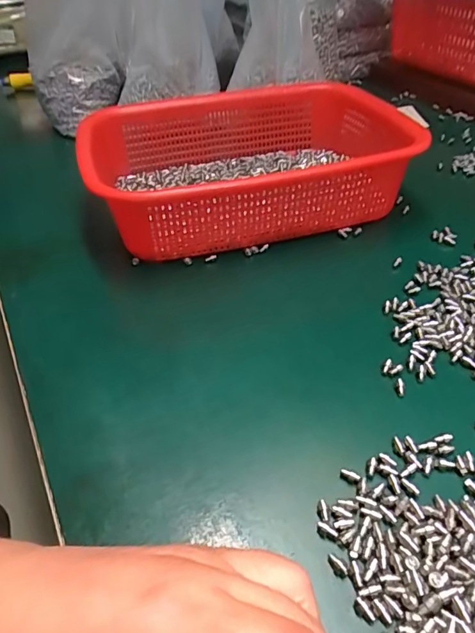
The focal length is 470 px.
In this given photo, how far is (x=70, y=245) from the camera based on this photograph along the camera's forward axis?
0.41 metres

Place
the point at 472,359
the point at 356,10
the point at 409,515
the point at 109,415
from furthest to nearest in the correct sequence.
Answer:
the point at 356,10 → the point at 109,415 → the point at 472,359 → the point at 409,515

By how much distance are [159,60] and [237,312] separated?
36.4cm

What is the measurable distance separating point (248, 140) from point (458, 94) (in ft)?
1.02

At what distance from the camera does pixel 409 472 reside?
0.771 feet

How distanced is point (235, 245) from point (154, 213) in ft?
0.25

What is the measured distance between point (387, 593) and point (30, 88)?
0.94 m

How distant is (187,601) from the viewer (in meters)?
0.14

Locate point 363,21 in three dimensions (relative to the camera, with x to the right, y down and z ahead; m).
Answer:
(0.187, -0.439, 0.691)

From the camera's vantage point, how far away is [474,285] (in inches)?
13.59

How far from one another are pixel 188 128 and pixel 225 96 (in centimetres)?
5.5

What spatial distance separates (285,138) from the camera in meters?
0.52

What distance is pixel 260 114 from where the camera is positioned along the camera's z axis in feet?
1.65

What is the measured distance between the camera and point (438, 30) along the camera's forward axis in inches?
23.75

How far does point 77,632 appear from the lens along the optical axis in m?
0.14

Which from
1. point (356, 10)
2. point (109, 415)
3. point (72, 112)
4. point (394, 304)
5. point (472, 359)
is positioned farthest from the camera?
point (356, 10)

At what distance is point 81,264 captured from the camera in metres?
0.40

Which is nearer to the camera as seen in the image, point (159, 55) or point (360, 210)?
point (360, 210)

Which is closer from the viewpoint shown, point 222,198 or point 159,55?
point 222,198

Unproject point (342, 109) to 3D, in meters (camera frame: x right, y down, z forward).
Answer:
(0.117, -0.229, 0.515)

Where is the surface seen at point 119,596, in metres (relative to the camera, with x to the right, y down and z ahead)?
(-0.037, 0.088, 0.146)

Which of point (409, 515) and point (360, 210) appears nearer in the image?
point (409, 515)

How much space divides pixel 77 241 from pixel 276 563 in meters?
0.32
